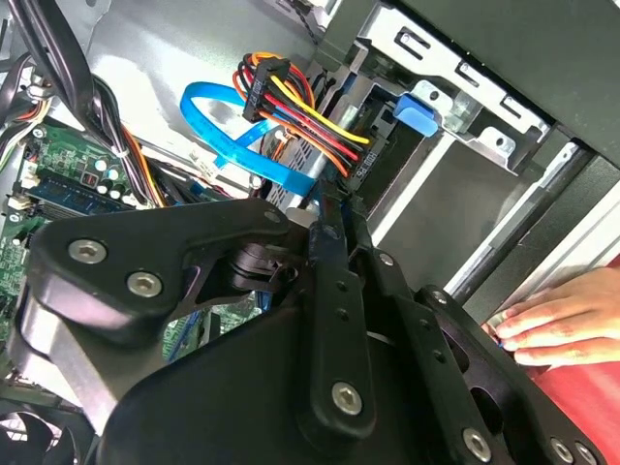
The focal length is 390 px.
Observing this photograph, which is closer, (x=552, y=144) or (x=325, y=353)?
(x=325, y=353)

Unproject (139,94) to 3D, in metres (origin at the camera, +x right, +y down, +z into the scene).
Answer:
(-0.123, -0.098, 0.277)

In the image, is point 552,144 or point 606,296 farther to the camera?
point 606,296

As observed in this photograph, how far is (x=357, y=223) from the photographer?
0.14 meters

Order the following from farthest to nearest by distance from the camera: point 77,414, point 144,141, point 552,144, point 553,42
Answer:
point 77,414, point 144,141, point 552,144, point 553,42

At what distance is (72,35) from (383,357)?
0.17 meters

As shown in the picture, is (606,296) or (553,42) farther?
(606,296)

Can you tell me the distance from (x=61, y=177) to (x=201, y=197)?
112 millimetres

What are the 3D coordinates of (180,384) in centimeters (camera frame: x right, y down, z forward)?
(-2.1, 2.5, 6.2)

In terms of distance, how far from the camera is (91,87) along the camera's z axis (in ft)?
0.57

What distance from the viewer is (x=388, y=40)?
0.12 m

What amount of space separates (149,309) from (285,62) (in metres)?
0.12

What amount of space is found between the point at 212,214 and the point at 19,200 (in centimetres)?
24.4

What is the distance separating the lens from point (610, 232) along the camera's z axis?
1.321 feet

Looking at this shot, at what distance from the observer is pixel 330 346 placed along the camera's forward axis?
7.4cm

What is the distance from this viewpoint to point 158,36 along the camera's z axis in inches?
10.28

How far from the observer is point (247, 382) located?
68 millimetres

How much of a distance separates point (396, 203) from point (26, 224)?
0.940 ft

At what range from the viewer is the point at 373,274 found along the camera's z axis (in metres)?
0.12

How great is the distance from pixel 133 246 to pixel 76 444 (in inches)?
13.24

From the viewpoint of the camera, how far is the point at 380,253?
0.13 metres

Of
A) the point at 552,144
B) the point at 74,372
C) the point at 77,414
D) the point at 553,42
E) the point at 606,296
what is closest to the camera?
the point at 74,372

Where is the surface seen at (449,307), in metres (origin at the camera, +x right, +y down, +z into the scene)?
(0.044, 0.024, 0.118)
